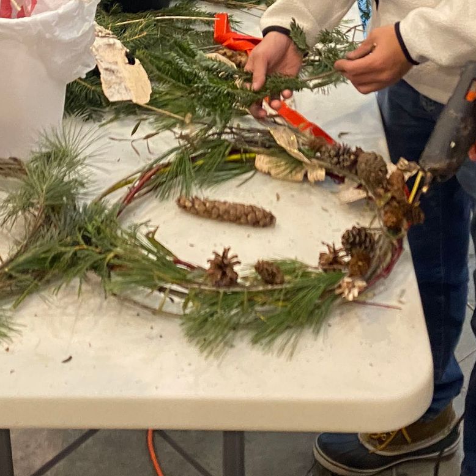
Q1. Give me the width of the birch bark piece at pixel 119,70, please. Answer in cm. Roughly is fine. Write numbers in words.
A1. Six centimetres

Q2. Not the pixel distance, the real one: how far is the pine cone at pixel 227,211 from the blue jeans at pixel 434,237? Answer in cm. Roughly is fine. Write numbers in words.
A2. Fifty centimetres

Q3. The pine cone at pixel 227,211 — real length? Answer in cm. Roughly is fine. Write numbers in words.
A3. Thirteen centimetres

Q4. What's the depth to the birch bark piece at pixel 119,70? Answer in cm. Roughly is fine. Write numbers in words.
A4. One hundred sixty-three centimetres

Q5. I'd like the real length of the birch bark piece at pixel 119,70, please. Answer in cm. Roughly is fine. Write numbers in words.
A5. Fourteen centimetres

